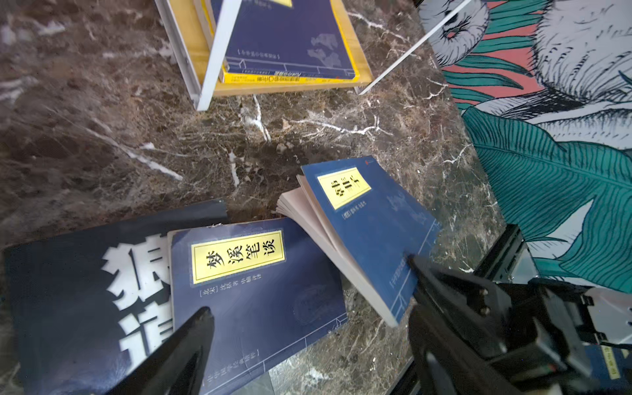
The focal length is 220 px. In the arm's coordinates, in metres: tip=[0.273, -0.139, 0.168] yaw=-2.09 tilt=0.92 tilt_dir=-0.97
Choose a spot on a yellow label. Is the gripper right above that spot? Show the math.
Yellow label: at (222, 258)
Going straight down, the gripper lands at: (233, 295)
Offset right in the picture ≈ -0.013 m
Offset up in the picture ≈ 0.029 m
Picture right, in the arm's axes = (cos(yaw), sin(yaw)) = (cos(-2.09), sin(-2.09)) = (-0.496, -0.868)
Picture up, in the arm's axes = (-sin(yaw), cos(yaw)) = (0.868, -0.496)
Move = offset right · picture right + offset up · picture up = -0.013 · (-0.496, -0.868) + 0.029 · (0.868, -0.496) = (0.032, -0.003) m
Target = tip + move = (0.273, -0.139) + (0.032, -0.003) = (0.305, -0.142) m
Distance to move = √(0.032² + (-0.003)²) = 0.032 m
Lined up (within 0.02 m)? 0.032 ≥ 0.02, so no
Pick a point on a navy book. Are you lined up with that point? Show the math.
Navy book: at (255, 270)
Going straight down, the gripper lands at: (233, 295)
Offset right in the picture ≈ 0.020 m
Offset up in the picture ≈ 0.019 m
Picture right, in the arm's axes = (cos(yaw), sin(yaw)) = (cos(-2.09), sin(-2.09)) = (-0.496, -0.868)
Picture up, in the arm's axes = (-sin(yaw), cos(yaw)) = (0.868, -0.496)
Move = offset right · picture right + offset up · picture up = 0.020 · (-0.496, -0.868) + 0.019 · (0.868, -0.496) = (0.007, -0.027) m
Target = tip + move = (0.273, -0.139) + (0.007, -0.027) = (0.280, -0.166) m
Distance to move = √(0.007² + (-0.027)²) = 0.028 m
Lined up (within 0.02 m)? 0.028 ≥ 0.02, so no
